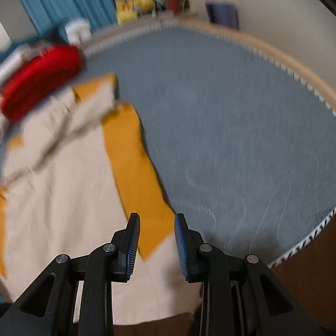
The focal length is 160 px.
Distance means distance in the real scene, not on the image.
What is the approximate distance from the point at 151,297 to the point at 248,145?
29.6cm

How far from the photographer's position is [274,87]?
344 mm

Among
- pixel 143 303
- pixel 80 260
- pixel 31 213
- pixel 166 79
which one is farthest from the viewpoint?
pixel 166 79

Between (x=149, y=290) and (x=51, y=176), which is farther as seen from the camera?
(x=51, y=176)

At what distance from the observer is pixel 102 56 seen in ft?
2.626

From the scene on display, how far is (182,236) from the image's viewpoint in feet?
0.287

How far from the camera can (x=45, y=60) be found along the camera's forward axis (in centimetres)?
51.1

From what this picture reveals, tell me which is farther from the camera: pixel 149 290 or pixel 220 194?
pixel 220 194

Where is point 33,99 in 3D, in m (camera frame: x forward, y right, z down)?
(0.614, -0.767, -0.415)

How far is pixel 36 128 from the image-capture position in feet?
1.488

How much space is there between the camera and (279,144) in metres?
0.258

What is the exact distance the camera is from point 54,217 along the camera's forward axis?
0.249 metres

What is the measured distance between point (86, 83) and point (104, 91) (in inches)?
10.66

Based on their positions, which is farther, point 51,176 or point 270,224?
point 51,176

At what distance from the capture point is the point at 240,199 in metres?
0.226

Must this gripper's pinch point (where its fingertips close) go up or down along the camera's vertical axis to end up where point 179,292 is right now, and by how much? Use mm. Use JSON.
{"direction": "down", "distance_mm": 124}

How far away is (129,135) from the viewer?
308 millimetres

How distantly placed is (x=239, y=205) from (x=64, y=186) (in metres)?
0.330

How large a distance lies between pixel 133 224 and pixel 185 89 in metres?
0.384

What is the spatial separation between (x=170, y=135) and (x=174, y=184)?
10.5cm

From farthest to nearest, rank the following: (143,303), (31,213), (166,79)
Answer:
(166,79) → (31,213) → (143,303)

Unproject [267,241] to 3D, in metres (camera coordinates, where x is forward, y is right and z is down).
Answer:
(0.185, 0.149, 0.105)

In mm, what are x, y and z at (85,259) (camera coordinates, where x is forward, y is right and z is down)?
(67, -44, 49)

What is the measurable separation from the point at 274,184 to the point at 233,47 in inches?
24.83

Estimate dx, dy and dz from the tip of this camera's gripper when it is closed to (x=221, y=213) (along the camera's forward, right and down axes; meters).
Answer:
(0.094, 0.089, 0.025)

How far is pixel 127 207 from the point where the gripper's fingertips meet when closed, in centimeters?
12.3

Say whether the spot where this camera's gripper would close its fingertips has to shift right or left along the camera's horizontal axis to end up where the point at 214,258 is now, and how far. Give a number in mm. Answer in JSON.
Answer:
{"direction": "right", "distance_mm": 33}
